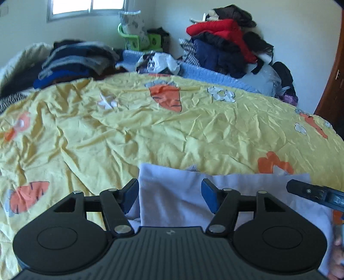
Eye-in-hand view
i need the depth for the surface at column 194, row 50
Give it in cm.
121.0 cm
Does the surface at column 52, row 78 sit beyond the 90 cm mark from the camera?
no
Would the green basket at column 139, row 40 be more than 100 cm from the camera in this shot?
yes
